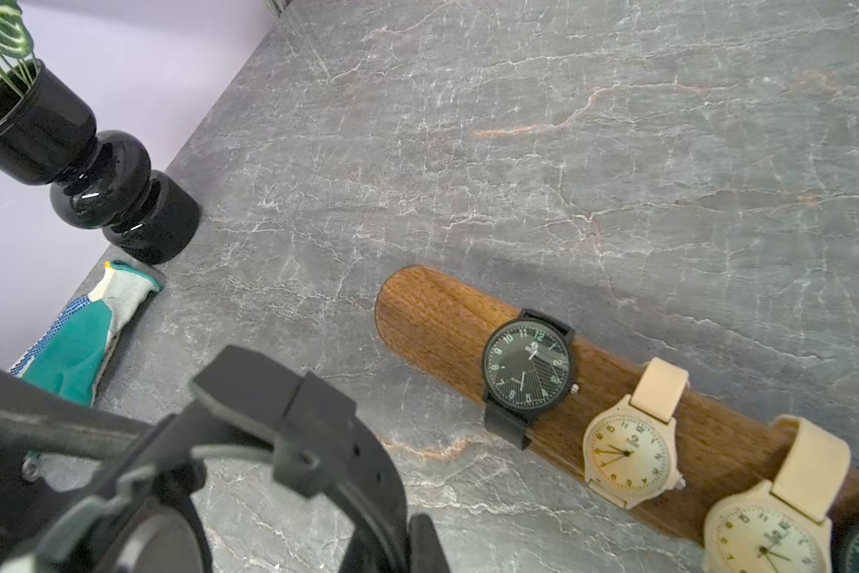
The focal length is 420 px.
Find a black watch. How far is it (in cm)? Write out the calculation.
Location: (529, 353)
Endpoints: (484, 380), (572, 376)
Size in the image = √((572 - 484)² + (380 - 376)²) = 88 px
True size ≈ 3.7 cm
Distance from the camera = focal length · true size / size in the image = 420 · 3.7 / 88 = 17.7 cm
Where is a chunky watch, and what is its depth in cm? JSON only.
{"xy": [629, 447], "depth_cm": 16.4}
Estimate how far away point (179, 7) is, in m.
0.559
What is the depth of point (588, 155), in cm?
33.2
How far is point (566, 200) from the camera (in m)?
0.321
